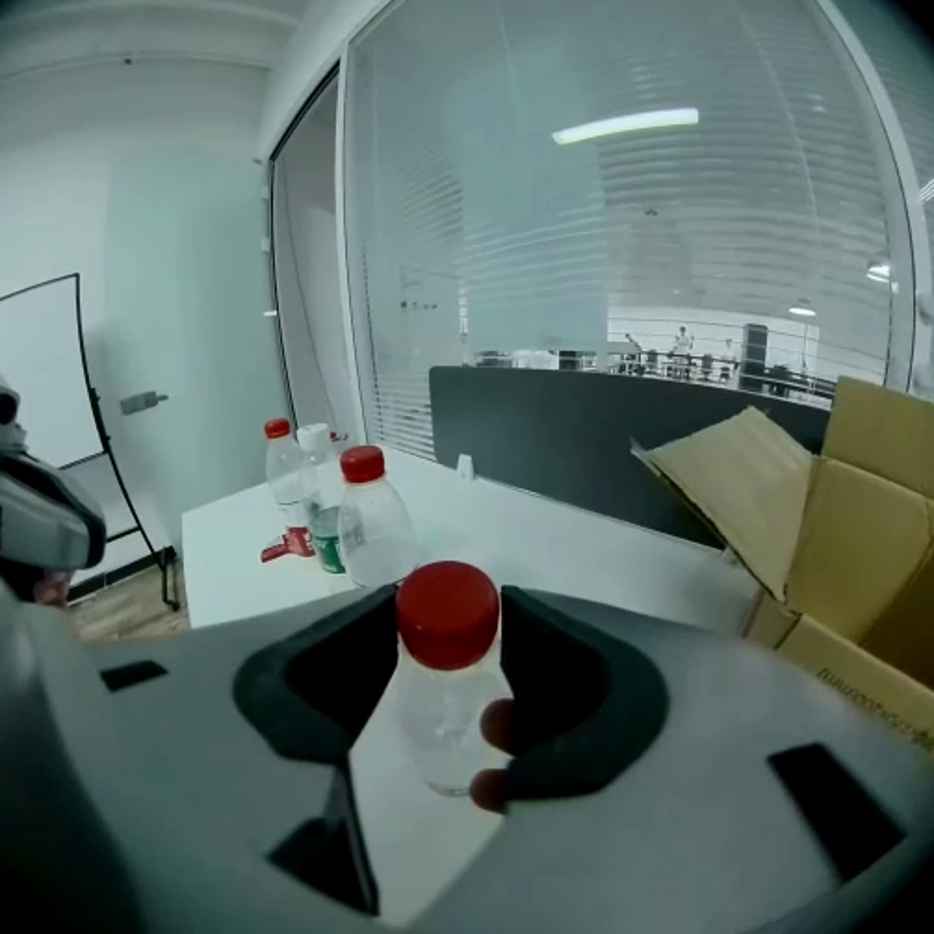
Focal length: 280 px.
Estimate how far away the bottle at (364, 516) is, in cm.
21.7
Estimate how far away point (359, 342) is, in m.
0.870
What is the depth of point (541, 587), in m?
0.333
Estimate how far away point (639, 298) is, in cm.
37.2
